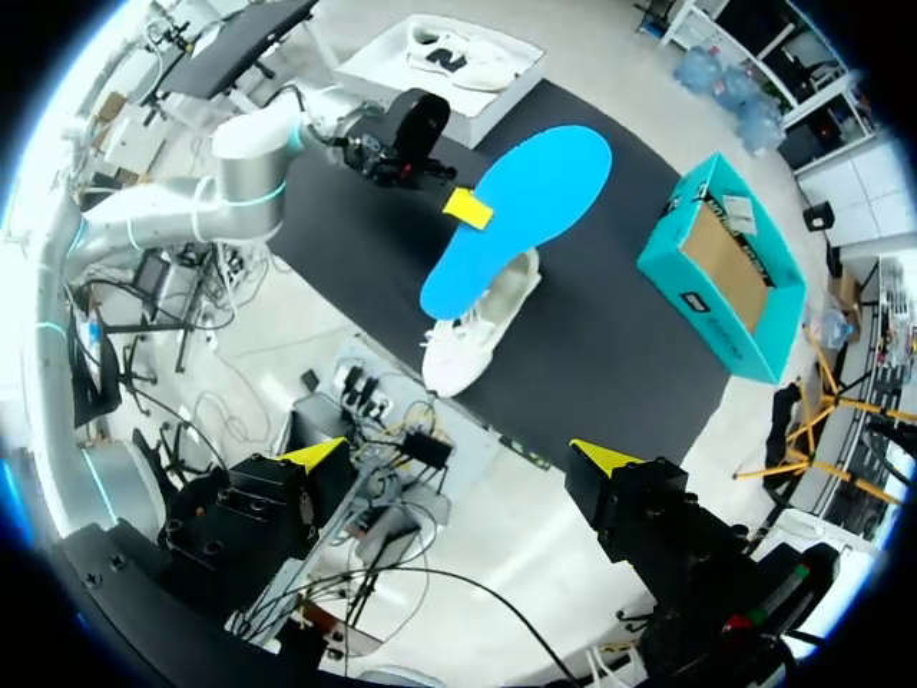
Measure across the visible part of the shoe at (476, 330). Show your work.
True size ~ 26.0 cm
Endpoints: (425, 382), (538, 268)
Size in pixels = sqrt((538 - 425)**2 + (382 - 268)**2) = 161 px
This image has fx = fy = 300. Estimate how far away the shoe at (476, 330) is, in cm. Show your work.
Distance = focal length * true size / size in pixels = 300 * 26.0 / 161 = 48.4 cm
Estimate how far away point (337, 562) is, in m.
1.367
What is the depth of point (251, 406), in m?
1.369
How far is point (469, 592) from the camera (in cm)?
139.0
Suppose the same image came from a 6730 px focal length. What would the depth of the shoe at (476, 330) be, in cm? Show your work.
Distance = focal length * true size / size in pixels = 6730 * 26.0 / 161 = 1086.8 cm
